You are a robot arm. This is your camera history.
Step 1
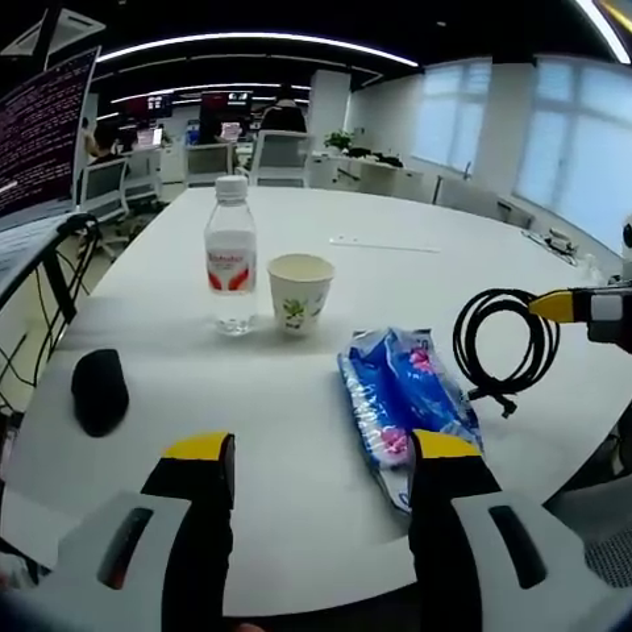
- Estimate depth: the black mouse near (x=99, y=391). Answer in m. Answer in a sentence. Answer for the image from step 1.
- The distance from the camera to the black mouse near (x=99, y=391) comes out to 0.197 m.
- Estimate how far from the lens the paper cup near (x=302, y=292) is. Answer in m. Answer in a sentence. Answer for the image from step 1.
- The distance between the lens and the paper cup near (x=302, y=292) is 0.289 m.
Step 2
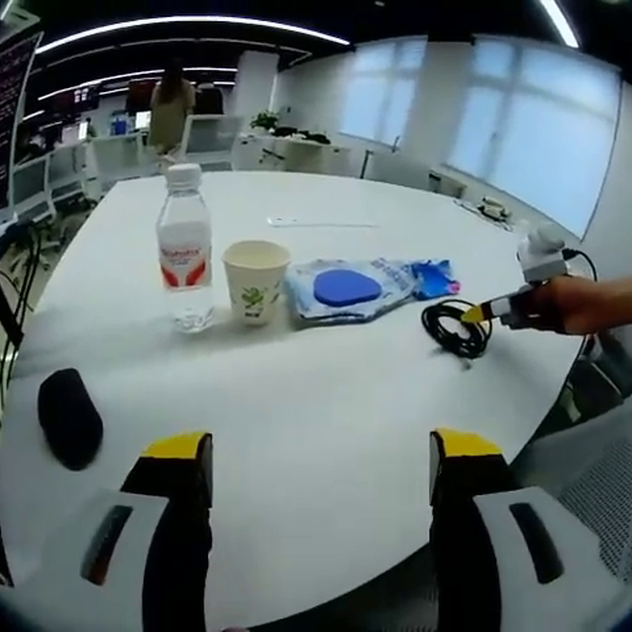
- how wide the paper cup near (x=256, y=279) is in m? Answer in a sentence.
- The span of the paper cup near (x=256, y=279) from edge to edge is 0.059 m.
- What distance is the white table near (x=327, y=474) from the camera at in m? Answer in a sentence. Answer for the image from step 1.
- The range from the camera to the white table near (x=327, y=474) is 0.198 m.
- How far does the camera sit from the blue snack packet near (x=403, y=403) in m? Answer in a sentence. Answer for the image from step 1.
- The distance from the camera to the blue snack packet near (x=403, y=403) comes out to 0.230 m.
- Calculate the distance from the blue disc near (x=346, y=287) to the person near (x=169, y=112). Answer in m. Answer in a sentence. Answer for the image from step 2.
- As the crow flies, the blue disc near (x=346, y=287) to the person near (x=169, y=112) is 2.570 m.
